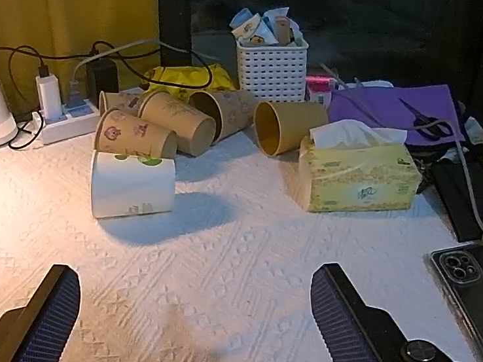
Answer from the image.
Prompt: To centre the white paper cup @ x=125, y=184 by extending the frame, which side should I extend, right or left?
Response: Left.

Prompt: Scanning the image column by column from left to right, which do you reach first, the white paper cup or the tissue pack?
Response: The white paper cup.

Prompt: To put the tissue pack at the image centre by turning the camera, should the camera turn right or left?
Response: Right.

